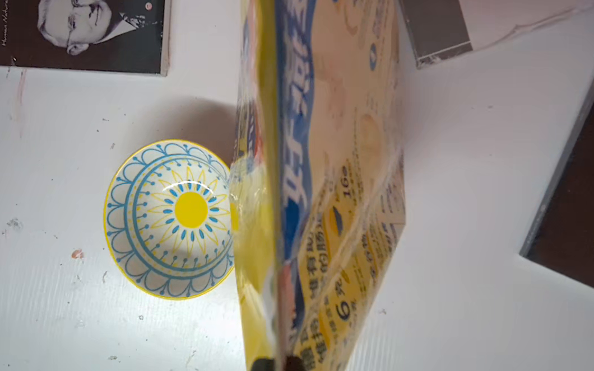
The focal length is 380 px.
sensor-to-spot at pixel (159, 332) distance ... 37 centimetres
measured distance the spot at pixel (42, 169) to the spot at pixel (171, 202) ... 14 centimetres
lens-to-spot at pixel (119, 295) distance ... 37 centimetres
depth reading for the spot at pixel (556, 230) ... 33 centimetres
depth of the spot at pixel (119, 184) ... 32 centimetres
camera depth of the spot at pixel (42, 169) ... 36 centimetres
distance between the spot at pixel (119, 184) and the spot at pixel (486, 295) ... 33 centimetres
